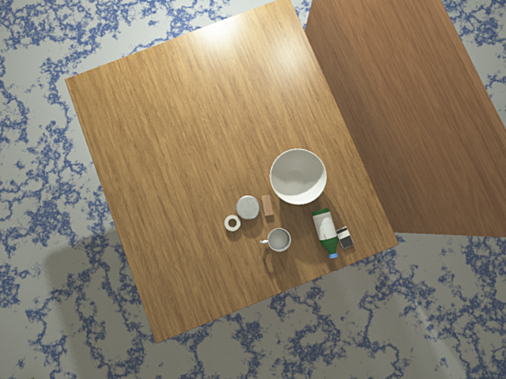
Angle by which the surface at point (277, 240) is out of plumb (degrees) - 90°
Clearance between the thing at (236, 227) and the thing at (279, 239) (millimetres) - 89 millimetres
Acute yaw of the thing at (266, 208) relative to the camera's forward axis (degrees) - 7°
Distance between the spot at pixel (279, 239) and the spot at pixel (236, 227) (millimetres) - 160 millimetres
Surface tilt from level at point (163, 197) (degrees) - 0°
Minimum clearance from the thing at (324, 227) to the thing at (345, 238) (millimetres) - 10 millimetres
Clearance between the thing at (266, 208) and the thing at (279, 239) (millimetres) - 51 millimetres
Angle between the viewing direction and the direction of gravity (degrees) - 7°
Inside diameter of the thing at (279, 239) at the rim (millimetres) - 72 millimetres
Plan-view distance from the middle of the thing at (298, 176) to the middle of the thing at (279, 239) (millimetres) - 222 millimetres
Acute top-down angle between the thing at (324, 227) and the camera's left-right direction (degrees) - 75°
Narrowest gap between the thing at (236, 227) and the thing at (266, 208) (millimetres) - 91 millimetres
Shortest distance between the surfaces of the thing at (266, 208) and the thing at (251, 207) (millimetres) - 12 millimetres
